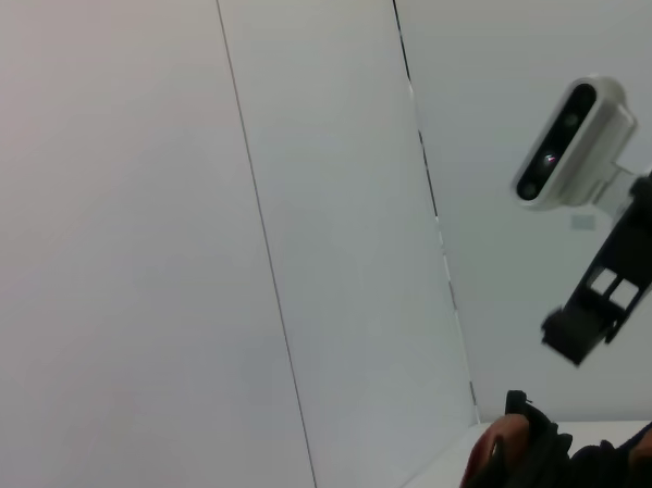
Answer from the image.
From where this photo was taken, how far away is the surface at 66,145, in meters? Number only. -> 0.502
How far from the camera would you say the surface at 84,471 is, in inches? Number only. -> 19.1
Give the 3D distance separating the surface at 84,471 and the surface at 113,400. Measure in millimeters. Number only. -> 54
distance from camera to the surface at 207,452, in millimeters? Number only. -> 581
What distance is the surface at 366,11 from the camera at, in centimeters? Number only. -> 90.3
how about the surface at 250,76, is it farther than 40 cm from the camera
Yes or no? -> yes
